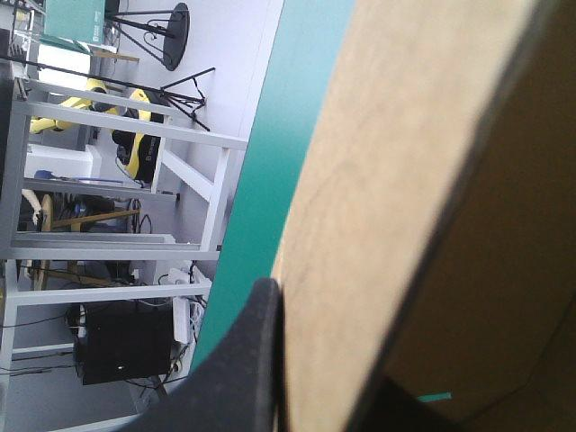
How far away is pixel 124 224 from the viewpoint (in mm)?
3741

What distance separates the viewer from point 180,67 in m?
3.27

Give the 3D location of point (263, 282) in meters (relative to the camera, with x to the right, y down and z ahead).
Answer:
(-0.005, 0.022, 0.113)

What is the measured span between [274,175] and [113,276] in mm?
3353

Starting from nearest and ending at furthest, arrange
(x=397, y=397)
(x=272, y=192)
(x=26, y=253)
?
(x=397, y=397)
(x=272, y=192)
(x=26, y=253)

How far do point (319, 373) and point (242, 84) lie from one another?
2455mm

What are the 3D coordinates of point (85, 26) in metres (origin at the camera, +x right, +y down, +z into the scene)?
(-1.500, -1.261, 3.385)

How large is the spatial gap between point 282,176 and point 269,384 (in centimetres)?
41.1

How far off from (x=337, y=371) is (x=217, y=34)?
2.93m

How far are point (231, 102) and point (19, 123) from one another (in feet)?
3.48

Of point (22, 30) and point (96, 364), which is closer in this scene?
point (96, 364)

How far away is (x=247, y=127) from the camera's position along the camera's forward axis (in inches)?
91.98

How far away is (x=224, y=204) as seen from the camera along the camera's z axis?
2283 millimetres

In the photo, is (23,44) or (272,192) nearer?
(272,192)

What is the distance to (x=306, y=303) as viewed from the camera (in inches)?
3.27

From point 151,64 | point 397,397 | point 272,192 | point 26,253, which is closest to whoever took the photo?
point 397,397

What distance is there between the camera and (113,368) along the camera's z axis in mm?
2454

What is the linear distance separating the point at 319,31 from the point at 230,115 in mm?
2121

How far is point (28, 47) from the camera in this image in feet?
10.71

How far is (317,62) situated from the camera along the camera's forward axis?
1.456 ft

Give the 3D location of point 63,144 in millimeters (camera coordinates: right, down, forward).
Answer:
(-2178, -487, 4426)

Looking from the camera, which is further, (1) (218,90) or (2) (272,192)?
(1) (218,90)

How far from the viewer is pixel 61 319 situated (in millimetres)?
3258
